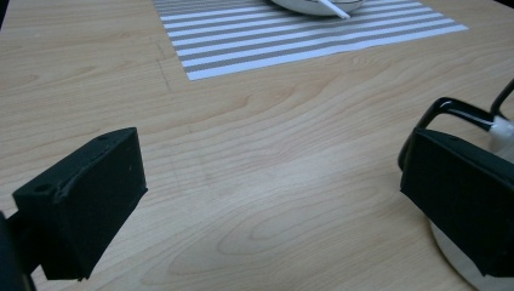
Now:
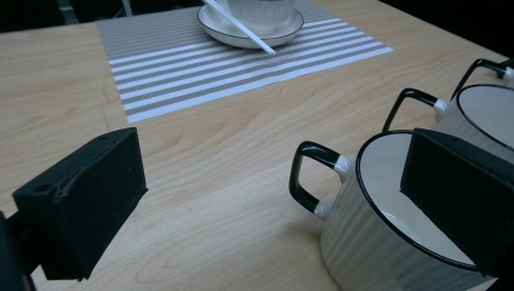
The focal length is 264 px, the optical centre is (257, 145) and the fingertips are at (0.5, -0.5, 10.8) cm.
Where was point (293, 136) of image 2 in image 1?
[374, 108]
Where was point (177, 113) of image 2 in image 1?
[241, 74]
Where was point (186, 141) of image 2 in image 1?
[255, 103]
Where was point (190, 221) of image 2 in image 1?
[273, 189]
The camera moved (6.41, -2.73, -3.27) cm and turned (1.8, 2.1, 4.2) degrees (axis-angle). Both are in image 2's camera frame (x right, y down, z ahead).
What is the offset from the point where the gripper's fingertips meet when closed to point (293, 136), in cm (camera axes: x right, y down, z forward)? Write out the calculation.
Match in image 1: (374, 108)
Lens distortion: small
Without the rotation = (374, 108) rotated by (-1.8, -2.1, -4.2) degrees = (359, 109)
Parallax in x = 359 - 293 = 66 px
Pixels from centre = 359 - 257 = 102 px
Depth = (focal length * move right - pixels from centre * move ahead) / parallax = (264 * 6.41 - 102 * (-3.27)) / 66 = (1692.24 - (-333.54)) / 66 = 2025.78 / 66 = 30.7 cm
Right of the camera = (x - centre x) * depth / focal length = (293 - 257) * 30.7 / 264 = 4.2 cm
Down from the camera = (y - centre y) * depth / focal length = (136 - 145) * 30.7 / 264 = -1.0 cm
From the fingertips = (right, down, depth) - fingertips = (4.2, -1.0, 30.7) - (0.5, -0.5, 10.8) = (3.7, -0.5, 19.9) cm
Between the fingers? no
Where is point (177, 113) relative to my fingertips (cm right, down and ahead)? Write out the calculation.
Match in image 1: (241, 74)
Lens distortion: small
Without the rotation = (241, 74) rotated by (-1.8, -2.1, -4.2) degrees = (227, 84)
Parallax in x = 227 - 177 = 50 px
Pixels from centre = 227 - 257 = -30 px
Depth = (focal length * move right - pixels from centre * move ahead) / parallax = (264 * 6.41 - (-30) * (-3.27)) / 50 = (1692.24 - 98.1) / 50 = 1594.14 / 50 = 31.9 cm
Right of the camera = (x - centre x) * depth / focal length = (177 - 257) * 31.9 / 264 = -9.7 cm
Down from the camera = (y - centre y) * depth / focal length = (113 - 145) * 31.9 / 264 = -3.9 cm
From the fingertips = (right, down, depth) - fingertips = (-9.7, -3.9, 31.9) - (0.5, -0.5, 10.8) = (-10.2, -3.4, 21.1) cm
Between the fingers? no
